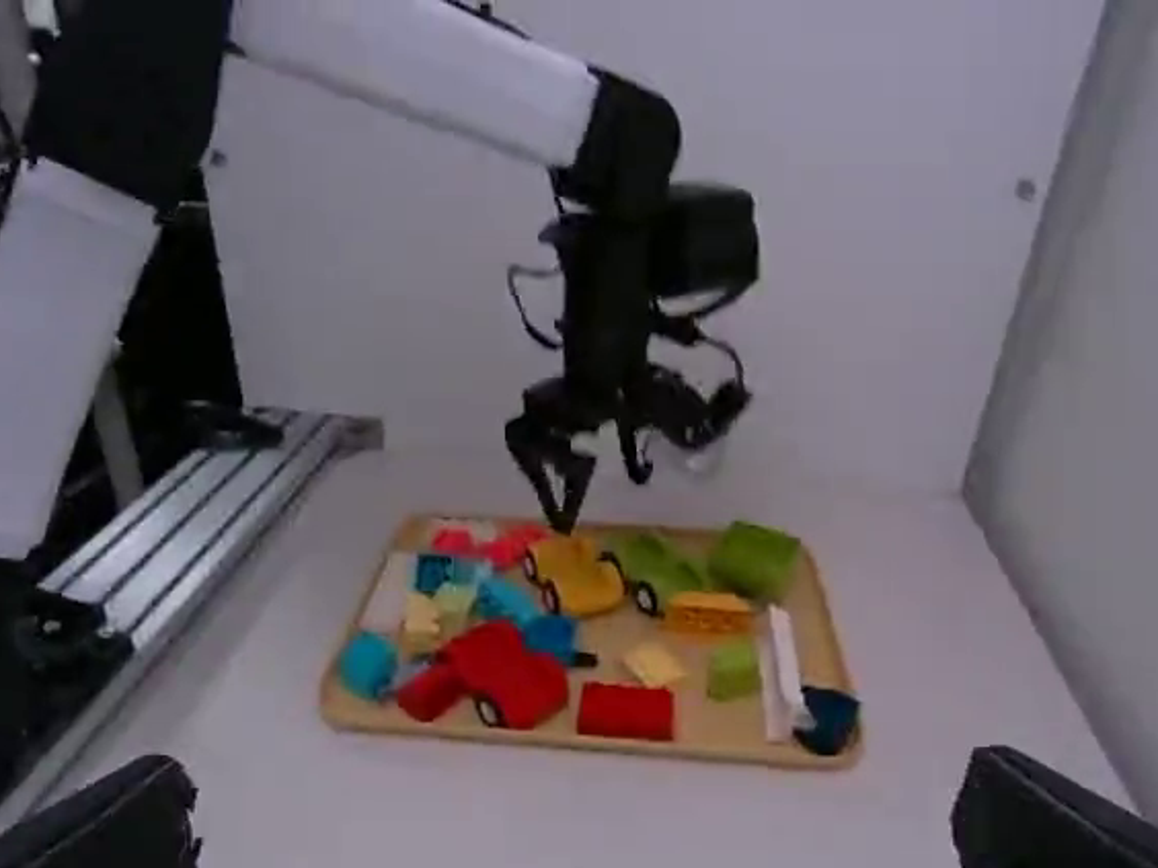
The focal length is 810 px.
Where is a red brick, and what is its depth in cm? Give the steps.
Pixel: (627, 711)
Edge pixels: (580, 708), (674, 715)
Size in pixels = sqrt((674 - 580)**2 + (715 - 708)**2) = 94 px
Actual size ~ 6.3 cm
Distance from the camera = focal length * actual size / size in pixels = 810 * 6.3 / 94 = 54.3 cm
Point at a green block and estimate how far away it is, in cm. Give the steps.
Pixel: (754, 561)
Edge pixels: (713, 546), (791, 574)
Size in pixels = sqrt((791 - 713)**2 + (574 - 546)**2) = 83 px
Actual size ~ 6.7 cm
Distance from the camera = focal length * actual size / size in pixels = 810 * 6.7 / 83 = 65.4 cm
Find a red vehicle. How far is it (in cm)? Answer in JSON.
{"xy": [506, 674], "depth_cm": 55.8}
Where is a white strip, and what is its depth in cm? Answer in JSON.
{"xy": [787, 674], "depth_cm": 55.0}
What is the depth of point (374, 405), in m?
0.882
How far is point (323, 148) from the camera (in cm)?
75.2
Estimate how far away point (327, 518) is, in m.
0.779
